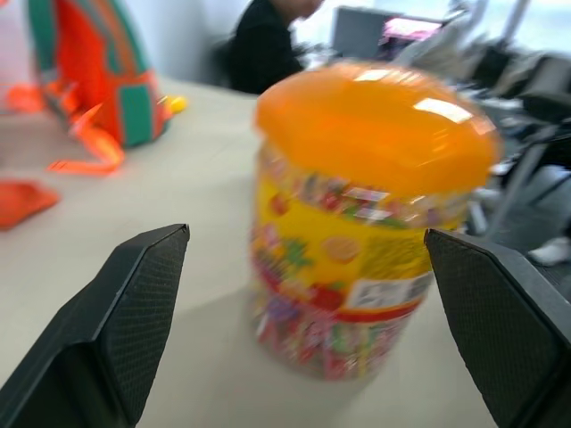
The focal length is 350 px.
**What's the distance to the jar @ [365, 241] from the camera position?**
The camera is 16.1 centimetres from the jar @ [365, 241].

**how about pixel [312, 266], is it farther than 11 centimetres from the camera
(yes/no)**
yes

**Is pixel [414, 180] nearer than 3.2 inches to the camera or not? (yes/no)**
no

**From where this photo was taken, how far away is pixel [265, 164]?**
Maybe 18.7 centimetres.

